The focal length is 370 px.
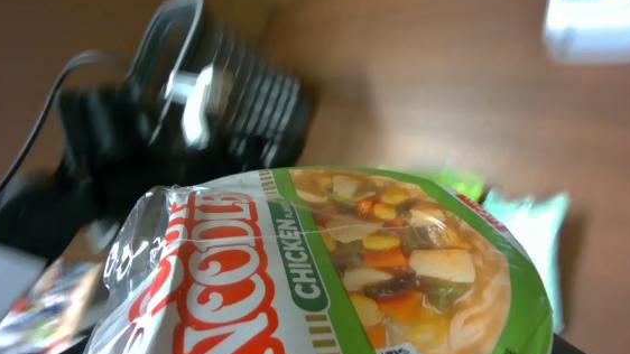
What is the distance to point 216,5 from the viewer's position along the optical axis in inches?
35.51

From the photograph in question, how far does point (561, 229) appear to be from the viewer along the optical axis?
36.8 centimetres

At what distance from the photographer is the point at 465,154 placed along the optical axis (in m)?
0.467

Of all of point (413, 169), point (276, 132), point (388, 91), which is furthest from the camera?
point (276, 132)

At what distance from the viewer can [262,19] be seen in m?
0.981

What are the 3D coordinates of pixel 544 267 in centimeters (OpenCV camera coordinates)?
(22.4, 8.8, 34.8)

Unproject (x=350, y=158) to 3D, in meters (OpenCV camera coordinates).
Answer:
(0.060, -0.032, 0.618)

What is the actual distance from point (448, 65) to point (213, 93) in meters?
0.340

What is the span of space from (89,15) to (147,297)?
89.5cm

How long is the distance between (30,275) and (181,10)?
49.0cm

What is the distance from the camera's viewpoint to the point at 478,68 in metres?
0.485

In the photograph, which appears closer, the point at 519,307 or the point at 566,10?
the point at 519,307

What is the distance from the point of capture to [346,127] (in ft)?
2.109

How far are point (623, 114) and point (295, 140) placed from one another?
514 mm

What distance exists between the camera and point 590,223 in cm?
35.1

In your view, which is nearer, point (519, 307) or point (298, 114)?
point (519, 307)

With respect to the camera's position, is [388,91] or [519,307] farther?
[388,91]

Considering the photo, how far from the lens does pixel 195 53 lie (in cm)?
54.8

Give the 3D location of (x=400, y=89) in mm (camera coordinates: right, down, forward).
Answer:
(138, -141, 576)

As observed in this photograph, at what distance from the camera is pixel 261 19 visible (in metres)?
0.979

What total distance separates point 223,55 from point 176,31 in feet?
0.546

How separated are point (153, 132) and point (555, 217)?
40.8cm

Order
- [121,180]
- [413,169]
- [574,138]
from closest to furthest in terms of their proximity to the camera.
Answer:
1. [121,180]
2. [574,138]
3. [413,169]
